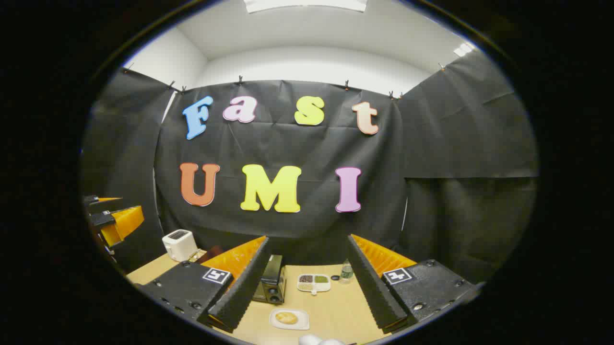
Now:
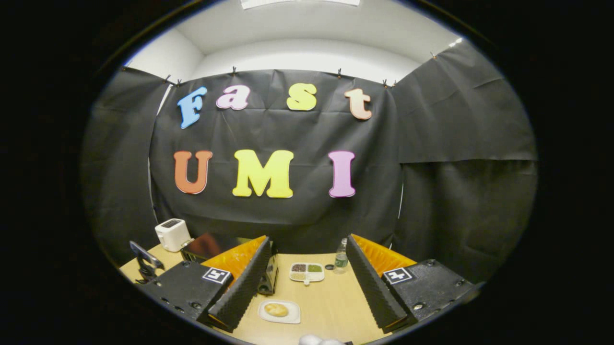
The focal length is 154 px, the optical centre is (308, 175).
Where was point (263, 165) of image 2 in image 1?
[271, 180]
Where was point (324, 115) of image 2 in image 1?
[331, 130]
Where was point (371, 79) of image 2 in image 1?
[377, 91]
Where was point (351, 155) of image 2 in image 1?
[357, 171]
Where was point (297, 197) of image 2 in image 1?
[304, 211]
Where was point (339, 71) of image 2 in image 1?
[347, 82]
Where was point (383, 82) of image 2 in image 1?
[390, 94]
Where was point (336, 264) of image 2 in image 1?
[342, 275]
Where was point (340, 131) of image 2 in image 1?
[347, 146]
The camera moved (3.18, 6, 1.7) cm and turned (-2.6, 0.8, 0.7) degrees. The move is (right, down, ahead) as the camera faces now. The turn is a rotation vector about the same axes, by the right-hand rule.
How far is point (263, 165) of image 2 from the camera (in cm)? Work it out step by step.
Match in image 1: (271, 180)
Lens distortion: small
Without the rotation = (271, 180) rotated by (2.6, -0.8, -0.7) degrees = (269, 173)
Disparity in y = 173 - 165 = 8 px, too small to triangulate
Depth ≈ 84.0 cm
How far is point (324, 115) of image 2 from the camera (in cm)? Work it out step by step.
Match in image 1: (331, 130)
Lens distortion: too large to triangulate
Depth ≈ 90.8 cm
